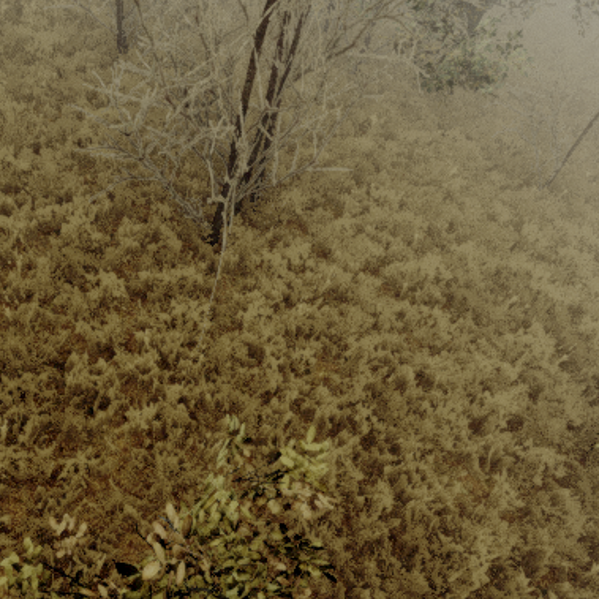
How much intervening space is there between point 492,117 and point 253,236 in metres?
8.83

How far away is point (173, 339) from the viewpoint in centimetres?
617

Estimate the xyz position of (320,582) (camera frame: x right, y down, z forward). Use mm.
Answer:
(170, 2640, 5183)

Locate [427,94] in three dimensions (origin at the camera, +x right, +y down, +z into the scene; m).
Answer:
(3.36, -5.47, 13.05)

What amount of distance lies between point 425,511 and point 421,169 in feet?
22.6

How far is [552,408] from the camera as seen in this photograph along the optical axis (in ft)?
22.8

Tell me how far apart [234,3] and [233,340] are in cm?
1218

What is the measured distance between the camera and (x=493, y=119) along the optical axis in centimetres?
1313

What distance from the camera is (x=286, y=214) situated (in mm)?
8465

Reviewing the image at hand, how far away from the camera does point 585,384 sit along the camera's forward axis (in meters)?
7.78

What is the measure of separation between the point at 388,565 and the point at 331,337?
9.17 ft

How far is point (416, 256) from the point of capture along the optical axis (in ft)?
28.0

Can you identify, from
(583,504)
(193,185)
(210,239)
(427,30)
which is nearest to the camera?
(583,504)

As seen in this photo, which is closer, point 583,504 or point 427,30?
point 583,504

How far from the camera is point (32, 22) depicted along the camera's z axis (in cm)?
990

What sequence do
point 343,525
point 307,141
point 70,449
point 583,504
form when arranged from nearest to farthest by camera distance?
point 70,449 → point 343,525 → point 583,504 → point 307,141

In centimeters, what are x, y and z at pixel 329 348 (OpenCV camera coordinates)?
(38, 61, 691)

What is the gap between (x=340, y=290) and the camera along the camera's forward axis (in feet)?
24.8

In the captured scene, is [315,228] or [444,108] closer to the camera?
[315,228]

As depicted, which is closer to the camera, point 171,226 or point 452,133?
point 171,226

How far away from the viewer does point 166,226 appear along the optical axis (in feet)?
24.4

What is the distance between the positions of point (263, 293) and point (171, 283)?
1330 mm

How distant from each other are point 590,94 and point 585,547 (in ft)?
46.8
